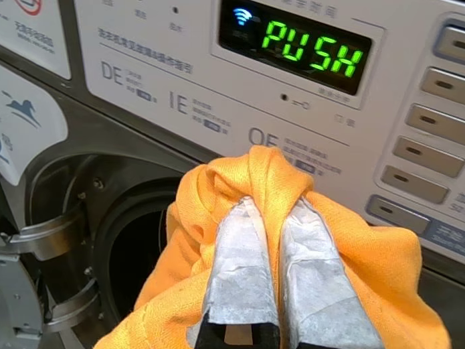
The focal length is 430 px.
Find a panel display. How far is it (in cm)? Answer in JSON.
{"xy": [312, 47], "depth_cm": 17.9}
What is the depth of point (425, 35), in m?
0.15
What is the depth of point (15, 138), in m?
0.38
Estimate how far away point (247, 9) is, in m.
0.18
